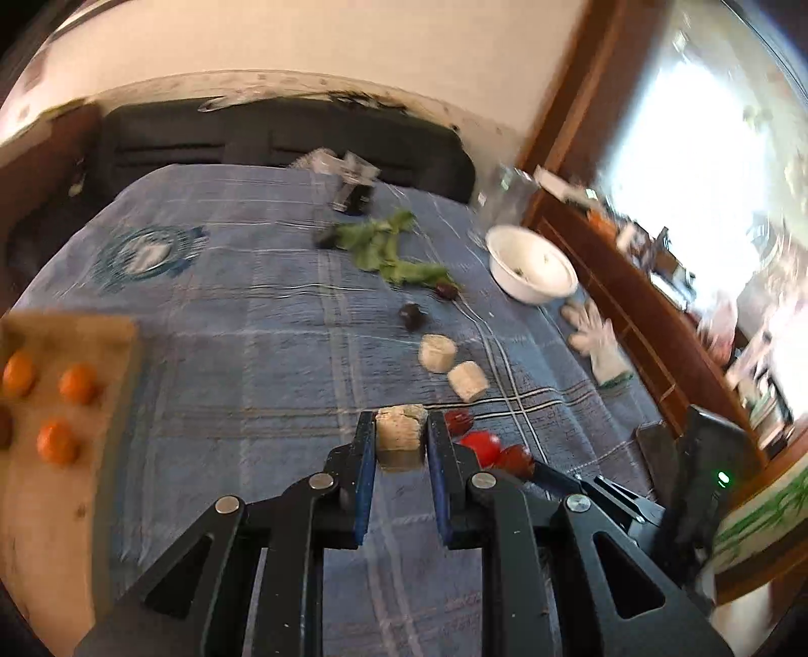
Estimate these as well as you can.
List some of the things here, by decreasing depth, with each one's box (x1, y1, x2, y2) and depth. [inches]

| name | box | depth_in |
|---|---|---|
| clear plastic cup | [469, 164, 539, 249] | 18.3 |
| white bowl | [486, 225, 578, 305] | 18.0 |
| green leafy vegetable | [336, 209, 452, 288] | 15.0 |
| white glove | [561, 299, 633, 387] | 14.6 |
| dark red fruit | [434, 281, 459, 301] | 14.0 |
| dark red fruit | [398, 303, 428, 333] | 11.6 |
| dark red fruit | [444, 409, 474, 437] | 9.2 |
| dark red fruit | [459, 430, 500, 468] | 8.2 |

